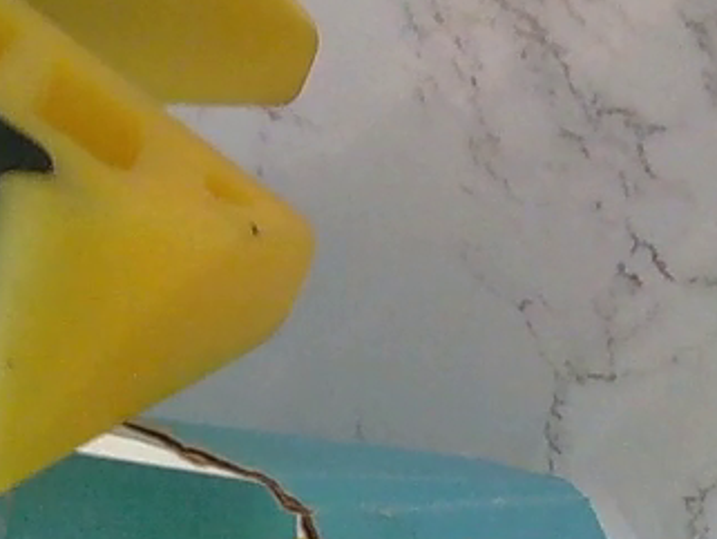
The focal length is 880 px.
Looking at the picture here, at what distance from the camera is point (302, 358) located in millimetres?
225

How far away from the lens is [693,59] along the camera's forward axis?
193 mm

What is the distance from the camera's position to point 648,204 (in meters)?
0.19

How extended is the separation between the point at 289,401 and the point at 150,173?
15.3cm

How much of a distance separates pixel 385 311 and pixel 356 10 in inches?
3.14

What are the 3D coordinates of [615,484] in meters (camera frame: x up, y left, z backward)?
(-0.047, -0.056, -0.191)

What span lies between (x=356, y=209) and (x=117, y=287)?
155 mm

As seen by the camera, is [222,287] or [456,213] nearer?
[222,287]

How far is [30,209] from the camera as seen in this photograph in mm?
62

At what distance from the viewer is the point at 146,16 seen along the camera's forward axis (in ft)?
0.47

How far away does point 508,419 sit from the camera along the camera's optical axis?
0.663 feet

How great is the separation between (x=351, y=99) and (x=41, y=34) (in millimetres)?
154

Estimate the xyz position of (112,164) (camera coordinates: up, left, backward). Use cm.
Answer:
(0.9, 2.2, -8.0)

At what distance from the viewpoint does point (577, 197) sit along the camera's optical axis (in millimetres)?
201

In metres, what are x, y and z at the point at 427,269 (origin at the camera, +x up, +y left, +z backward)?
(0.000, -0.017, -0.214)

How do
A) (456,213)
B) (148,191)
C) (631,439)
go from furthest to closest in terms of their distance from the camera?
(456,213) → (631,439) → (148,191)

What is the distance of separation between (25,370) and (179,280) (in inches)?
0.55

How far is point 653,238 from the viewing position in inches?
7.59

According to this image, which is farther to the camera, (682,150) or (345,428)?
(345,428)

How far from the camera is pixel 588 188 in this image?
0.20 metres

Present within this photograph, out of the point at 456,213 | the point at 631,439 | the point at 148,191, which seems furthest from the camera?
the point at 456,213

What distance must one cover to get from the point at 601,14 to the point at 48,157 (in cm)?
16.7

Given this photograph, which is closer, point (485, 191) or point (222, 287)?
point (222, 287)
